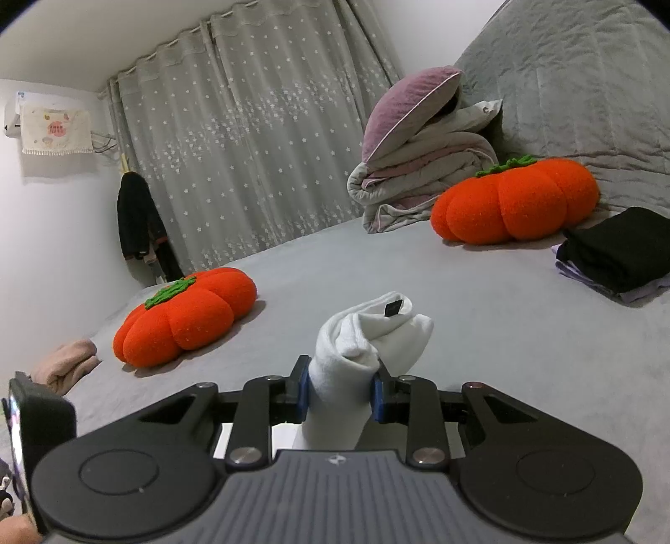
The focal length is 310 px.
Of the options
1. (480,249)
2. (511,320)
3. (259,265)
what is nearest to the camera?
(511,320)

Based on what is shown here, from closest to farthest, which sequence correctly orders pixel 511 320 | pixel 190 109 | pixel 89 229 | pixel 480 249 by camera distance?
pixel 511 320
pixel 480 249
pixel 89 229
pixel 190 109

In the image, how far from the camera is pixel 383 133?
0.85 meters

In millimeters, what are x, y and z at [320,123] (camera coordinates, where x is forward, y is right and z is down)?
(2236, -124, -1328)

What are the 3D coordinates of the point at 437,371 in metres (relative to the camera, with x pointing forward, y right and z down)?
(0.291, 0.100, 0.081)

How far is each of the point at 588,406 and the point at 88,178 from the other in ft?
10.26

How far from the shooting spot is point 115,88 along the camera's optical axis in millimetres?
2018

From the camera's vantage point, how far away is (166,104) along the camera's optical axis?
7.038 ft

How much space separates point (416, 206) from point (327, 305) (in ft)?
1.84

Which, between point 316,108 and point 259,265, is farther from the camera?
point 316,108

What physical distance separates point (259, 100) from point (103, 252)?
180.2cm

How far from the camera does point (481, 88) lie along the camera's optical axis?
0.97 meters

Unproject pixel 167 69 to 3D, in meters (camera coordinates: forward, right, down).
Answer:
(2.015, -1.561, -2.040)

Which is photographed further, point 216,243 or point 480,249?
point 216,243

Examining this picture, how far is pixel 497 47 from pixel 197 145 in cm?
238.1

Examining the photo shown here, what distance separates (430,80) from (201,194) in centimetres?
224.1

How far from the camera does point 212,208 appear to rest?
8.091 feet

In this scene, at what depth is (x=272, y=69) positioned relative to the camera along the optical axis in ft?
6.80

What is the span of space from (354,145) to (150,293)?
1.83 meters

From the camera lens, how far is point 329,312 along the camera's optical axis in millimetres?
528

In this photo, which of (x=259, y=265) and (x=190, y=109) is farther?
(x=190, y=109)

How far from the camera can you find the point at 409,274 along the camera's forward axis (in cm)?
56.2

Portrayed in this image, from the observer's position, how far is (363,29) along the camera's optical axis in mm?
1958
